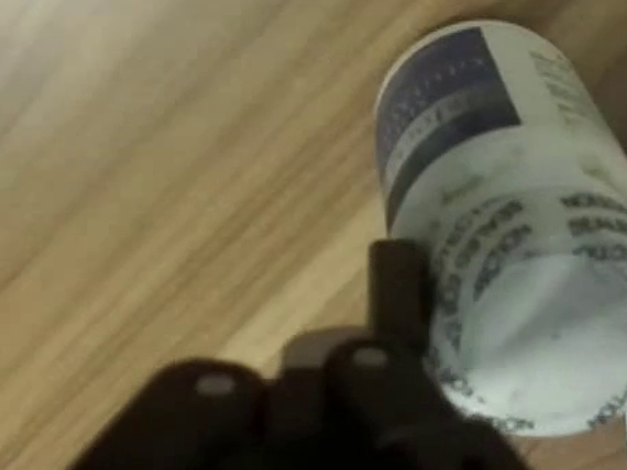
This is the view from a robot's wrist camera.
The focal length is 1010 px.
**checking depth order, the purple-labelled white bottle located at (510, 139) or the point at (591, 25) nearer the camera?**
the purple-labelled white bottle located at (510, 139)

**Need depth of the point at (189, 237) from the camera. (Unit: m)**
0.252 meters

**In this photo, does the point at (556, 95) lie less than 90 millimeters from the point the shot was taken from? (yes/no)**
no

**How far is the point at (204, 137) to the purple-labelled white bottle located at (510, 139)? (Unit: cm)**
9.3 centimeters

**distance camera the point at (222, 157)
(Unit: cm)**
23.9 centimeters

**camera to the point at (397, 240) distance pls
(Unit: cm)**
16.0 centimeters

